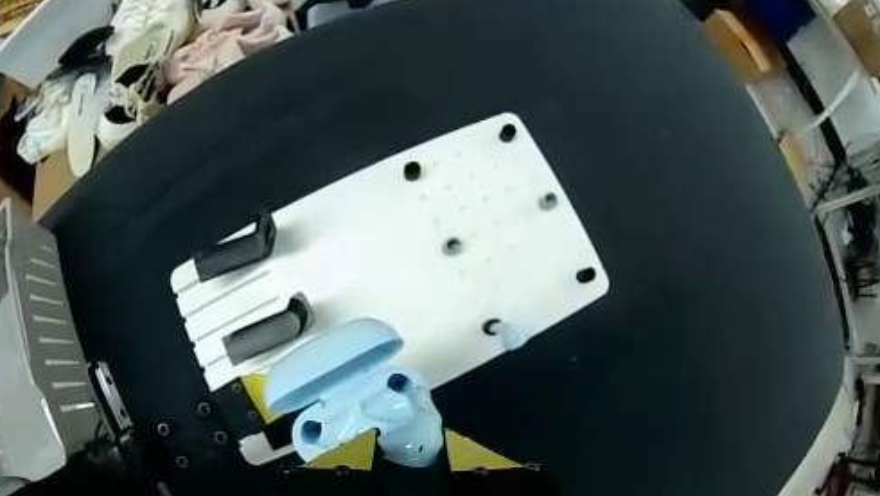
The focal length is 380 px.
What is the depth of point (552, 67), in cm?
28.6
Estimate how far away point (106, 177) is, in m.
0.268
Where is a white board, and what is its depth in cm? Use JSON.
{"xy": [361, 243], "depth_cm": 25.6}
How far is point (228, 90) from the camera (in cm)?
27.8
